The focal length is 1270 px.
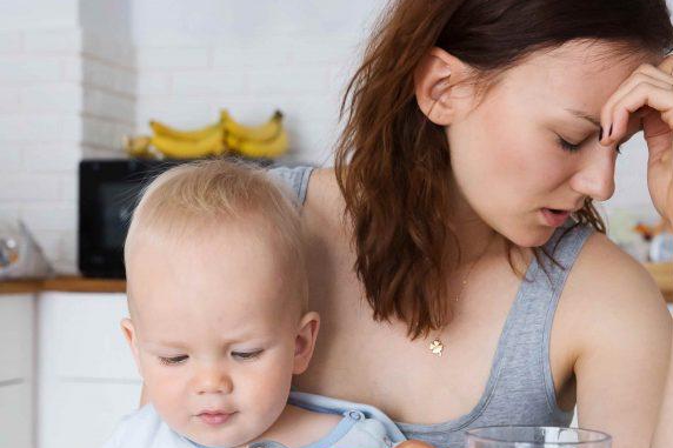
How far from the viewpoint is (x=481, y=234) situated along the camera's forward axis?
143 centimetres

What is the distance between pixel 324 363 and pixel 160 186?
29cm

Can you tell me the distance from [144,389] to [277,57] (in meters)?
2.63

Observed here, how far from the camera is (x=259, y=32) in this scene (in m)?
3.89

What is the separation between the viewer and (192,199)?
45.8 inches

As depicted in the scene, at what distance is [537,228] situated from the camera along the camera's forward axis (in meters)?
1.28

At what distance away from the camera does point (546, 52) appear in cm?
121

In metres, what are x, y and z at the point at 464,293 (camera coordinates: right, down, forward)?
(0.14, 0.08, 1.40)

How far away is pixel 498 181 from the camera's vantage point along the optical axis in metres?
1.26

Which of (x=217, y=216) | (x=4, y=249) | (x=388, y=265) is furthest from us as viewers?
(x=4, y=249)

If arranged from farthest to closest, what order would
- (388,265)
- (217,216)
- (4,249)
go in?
(4,249) > (388,265) > (217,216)

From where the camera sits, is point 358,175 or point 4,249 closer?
point 358,175

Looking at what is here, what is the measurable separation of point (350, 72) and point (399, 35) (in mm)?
2380

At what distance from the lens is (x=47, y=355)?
3.31 meters

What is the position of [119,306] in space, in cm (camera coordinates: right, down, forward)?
(-55, 21, 322)

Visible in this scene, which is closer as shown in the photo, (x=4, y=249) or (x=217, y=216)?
(x=217, y=216)

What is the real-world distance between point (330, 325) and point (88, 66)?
2433 millimetres

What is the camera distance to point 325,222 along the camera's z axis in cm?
143

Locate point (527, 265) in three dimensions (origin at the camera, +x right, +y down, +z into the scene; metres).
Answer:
(0.21, 0.04, 1.39)

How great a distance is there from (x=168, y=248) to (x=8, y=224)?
2629 mm

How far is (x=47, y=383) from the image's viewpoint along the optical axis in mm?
3301

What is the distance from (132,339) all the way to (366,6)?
274cm
